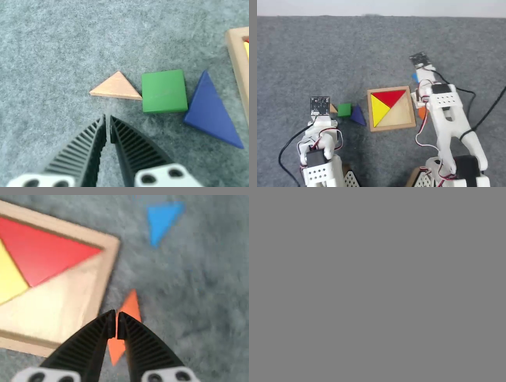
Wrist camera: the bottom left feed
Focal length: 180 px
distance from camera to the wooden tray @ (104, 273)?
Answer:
Approx. 16.0 centimeters.
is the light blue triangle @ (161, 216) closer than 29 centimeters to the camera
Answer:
Yes.
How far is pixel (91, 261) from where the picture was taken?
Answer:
Approx. 16.4 centimeters.
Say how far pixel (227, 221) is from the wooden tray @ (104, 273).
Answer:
Approx. 12.8 centimeters.
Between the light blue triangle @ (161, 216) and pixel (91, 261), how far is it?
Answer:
Approx. 7.7 centimeters.
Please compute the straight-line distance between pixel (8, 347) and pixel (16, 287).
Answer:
Approx. 5.7 centimeters.
